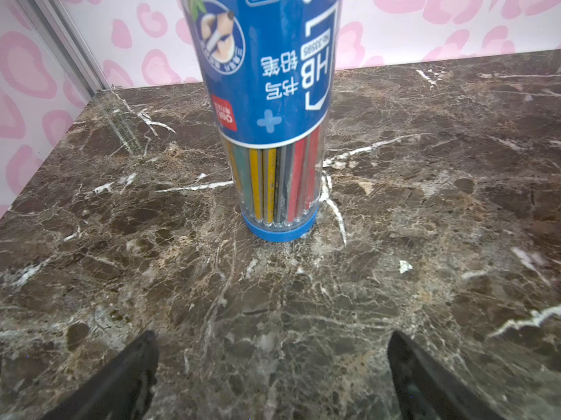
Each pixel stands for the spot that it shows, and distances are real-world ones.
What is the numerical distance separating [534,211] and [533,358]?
111 millimetres

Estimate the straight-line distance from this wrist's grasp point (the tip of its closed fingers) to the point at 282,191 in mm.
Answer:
84

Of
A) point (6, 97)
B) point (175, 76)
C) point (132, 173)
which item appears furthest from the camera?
point (175, 76)

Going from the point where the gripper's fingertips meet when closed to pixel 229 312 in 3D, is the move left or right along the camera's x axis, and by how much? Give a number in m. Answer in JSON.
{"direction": "left", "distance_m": 0.032}

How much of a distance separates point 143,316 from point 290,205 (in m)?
0.127

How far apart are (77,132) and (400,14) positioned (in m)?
0.457

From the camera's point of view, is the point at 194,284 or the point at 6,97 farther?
the point at 6,97

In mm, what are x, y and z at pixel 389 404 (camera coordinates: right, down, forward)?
(59, 100, 132)

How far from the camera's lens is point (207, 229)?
0.200 m

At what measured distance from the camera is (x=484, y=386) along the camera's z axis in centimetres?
13.4

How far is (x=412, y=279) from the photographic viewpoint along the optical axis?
169 millimetres

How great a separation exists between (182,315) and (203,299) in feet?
0.054

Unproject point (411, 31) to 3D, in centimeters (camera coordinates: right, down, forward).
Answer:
(18.7, -24.0, 34.5)

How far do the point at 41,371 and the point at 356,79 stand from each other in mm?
410

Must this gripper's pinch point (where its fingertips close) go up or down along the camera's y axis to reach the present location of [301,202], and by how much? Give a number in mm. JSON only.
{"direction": "up", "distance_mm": 55}

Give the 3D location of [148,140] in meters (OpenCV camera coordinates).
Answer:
(-0.158, -0.078, 0.275)

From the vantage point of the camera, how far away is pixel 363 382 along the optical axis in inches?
5.40

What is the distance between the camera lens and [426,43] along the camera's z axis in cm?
35.6

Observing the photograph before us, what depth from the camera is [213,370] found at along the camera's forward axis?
143 mm

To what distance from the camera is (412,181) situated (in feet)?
0.718

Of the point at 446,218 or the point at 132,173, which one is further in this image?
the point at 132,173

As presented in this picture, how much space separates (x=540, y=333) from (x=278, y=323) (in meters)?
0.157

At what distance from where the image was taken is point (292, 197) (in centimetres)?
16.0

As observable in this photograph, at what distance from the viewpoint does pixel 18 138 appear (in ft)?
0.901

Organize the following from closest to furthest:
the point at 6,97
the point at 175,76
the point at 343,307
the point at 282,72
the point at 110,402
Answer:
the point at 110,402 → the point at 282,72 → the point at 343,307 → the point at 6,97 → the point at 175,76

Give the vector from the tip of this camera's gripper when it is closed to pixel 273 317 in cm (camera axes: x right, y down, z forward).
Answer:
(-0.1, 1.8, 6.4)
